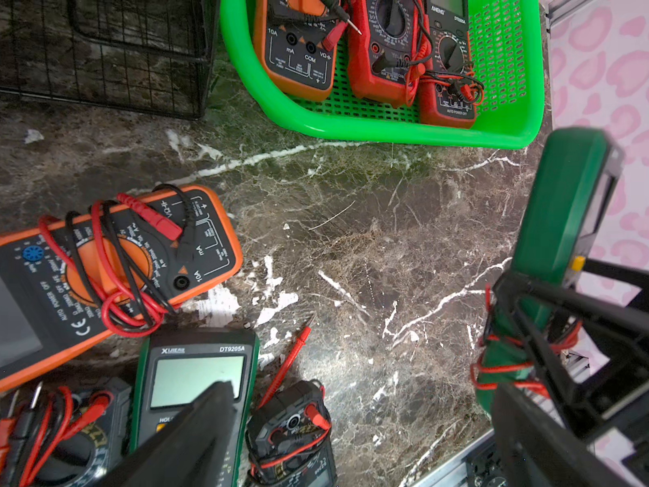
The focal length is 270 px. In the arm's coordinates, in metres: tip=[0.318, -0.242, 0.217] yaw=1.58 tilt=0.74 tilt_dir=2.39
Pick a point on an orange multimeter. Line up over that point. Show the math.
Orange multimeter: pixel (43, 323)
Spot straight below the gripper: (250, 306)
Gap right in the picture ≈ -0.127 m
Gap up in the picture ≈ 0.007 m (measured in the arm's xy plane; from this camera angle, the point appears below the landing spot)
Picture right, in the arm's axes = (cos(yaw), sin(yaw)) = (cos(1.58), sin(1.58)) = (-0.009, 1.000)
Picture up, in the arm's axes = (-sin(yaw), cos(yaw)) = (-1.000, -0.009)
Move = gap right × picture right + gap up × picture up = -0.127 × (-0.009, 1.000) + 0.007 × (-1.000, -0.009) = (-0.006, -0.127) m
Target = tip + move = (0.318, -0.242) + (-0.006, -0.127) = (0.312, -0.369) m
Length of the move = √((-0.006)² + (-0.127)²) = 0.127 m
Lined up to begin with (within 0.02 m)? 0.127 ≥ 0.02, so no
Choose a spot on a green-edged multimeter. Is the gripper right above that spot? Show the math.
Green-edged multimeter: pixel (186, 359)
Spot straight below the gripper: (250, 306)
Gap right in the picture ≈ -0.052 m
Gap up in the picture ≈ -0.032 m
Picture right, in the arm's axes = (cos(yaw), sin(yaw)) = (cos(1.58), sin(1.58)) = (-0.009, 1.000)
Picture up, in the arm's axes = (-sin(yaw), cos(yaw)) = (-1.000, -0.009)
Move = gap right × picture right + gap up × picture up = -0.052 × (-0.009, 1.000) + (-0.032) × (-1.000, -0.009) = (0.032, -0.052) m
Target = tip + move = (0.318, -0.242) + (0.032, -0.052) = (0.350, -0.294) m
Length of the move = √(0.032² + (-0.052)²) = 0.061 m
Lined up (within 0.02 m)? 0.061 ≥ 0.02, so no
